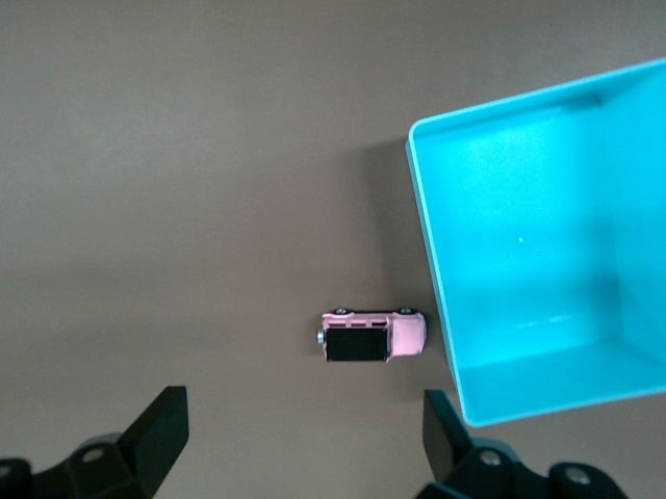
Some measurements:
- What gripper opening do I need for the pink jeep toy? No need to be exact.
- ~6 cm
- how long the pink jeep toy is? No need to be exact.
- ~13 cm
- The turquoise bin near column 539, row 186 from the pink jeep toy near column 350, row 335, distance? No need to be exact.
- ~28 cm
